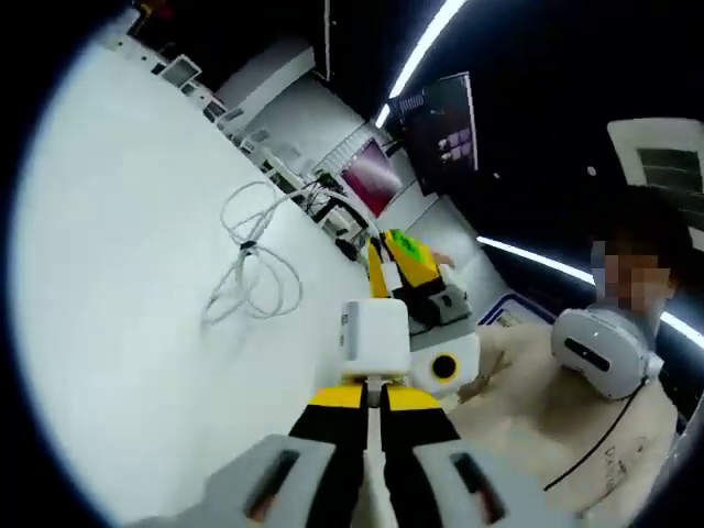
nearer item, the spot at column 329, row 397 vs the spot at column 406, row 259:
the spot at column 329, row 397
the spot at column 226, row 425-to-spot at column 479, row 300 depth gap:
4638 mm
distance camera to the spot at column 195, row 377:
87 mm
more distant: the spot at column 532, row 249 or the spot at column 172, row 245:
the spot at column 532, row 249
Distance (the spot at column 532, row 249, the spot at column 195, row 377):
3559 mm
